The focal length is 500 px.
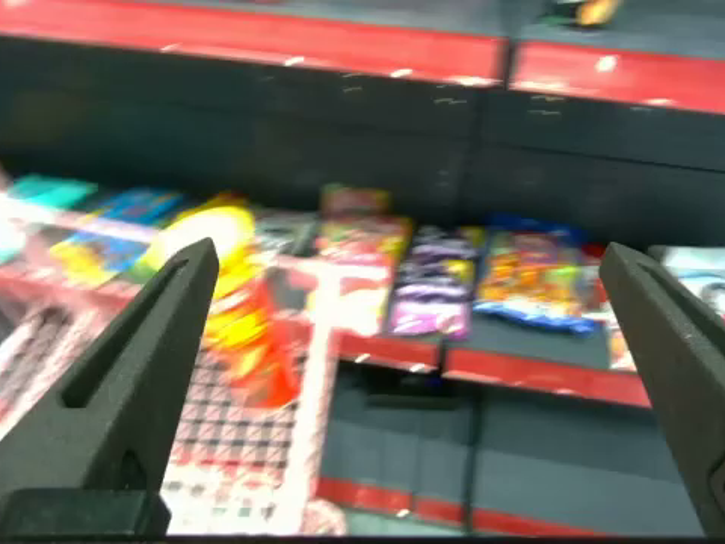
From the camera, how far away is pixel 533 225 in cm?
84.5

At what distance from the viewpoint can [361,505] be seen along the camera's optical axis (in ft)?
3.064

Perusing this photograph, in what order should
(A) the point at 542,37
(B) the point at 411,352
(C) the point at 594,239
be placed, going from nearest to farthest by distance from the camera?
(A) the point at 542,37 < (B) the point at 411,352 < (C) the point at 594,239

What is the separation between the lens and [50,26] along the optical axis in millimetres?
507

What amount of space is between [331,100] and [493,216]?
33.9cm

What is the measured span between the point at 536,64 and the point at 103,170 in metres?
0.855

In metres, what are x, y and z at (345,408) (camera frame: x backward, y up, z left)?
(-1.058, -0.296, 0.036)

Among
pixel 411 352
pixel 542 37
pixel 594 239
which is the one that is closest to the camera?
pixel 542 37

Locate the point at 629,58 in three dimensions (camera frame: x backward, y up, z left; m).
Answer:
(-0.407, 0.179, -0.224)

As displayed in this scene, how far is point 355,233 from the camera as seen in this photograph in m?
0.830

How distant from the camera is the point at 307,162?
2.896 ft

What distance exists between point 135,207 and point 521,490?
911 millimetres

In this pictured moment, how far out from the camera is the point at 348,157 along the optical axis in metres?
0.861

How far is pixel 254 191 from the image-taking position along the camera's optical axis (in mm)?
945

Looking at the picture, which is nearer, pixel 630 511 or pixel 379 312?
pixel 379 312

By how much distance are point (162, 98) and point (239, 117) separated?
0.134m

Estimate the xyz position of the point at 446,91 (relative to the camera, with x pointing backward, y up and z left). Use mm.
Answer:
(-746, 273, -128)

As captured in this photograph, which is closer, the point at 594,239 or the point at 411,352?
the point at 411,352

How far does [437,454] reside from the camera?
999mm

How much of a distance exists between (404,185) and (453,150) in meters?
0.110

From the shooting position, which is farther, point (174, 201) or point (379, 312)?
point (174, 201)

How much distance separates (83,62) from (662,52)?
0.844 meters

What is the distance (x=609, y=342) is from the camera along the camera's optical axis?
70.5 centimetres
